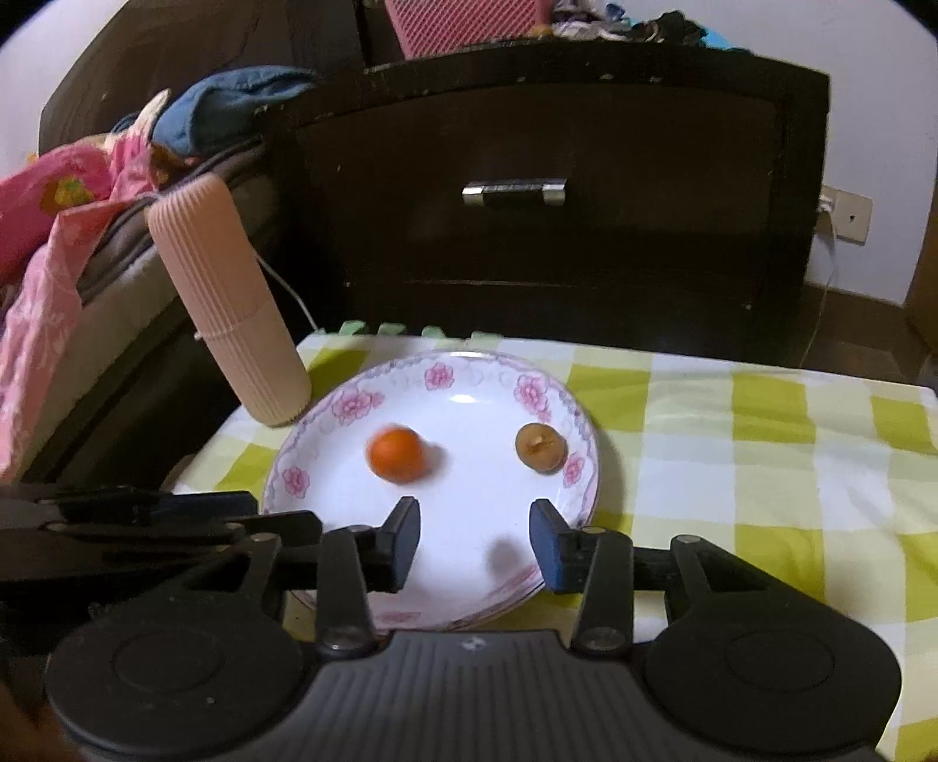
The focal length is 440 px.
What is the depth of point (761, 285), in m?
0.324
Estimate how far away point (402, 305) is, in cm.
47.7
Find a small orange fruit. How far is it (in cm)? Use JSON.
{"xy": [397, 453], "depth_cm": 23.5}
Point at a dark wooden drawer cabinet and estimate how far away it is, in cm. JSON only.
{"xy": [516, 193], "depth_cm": 33.9}
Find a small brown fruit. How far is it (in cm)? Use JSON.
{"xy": [539, 446], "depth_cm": 22.4}
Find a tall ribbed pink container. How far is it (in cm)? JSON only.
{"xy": [228, 305], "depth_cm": 24.4}
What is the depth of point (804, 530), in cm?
17.8
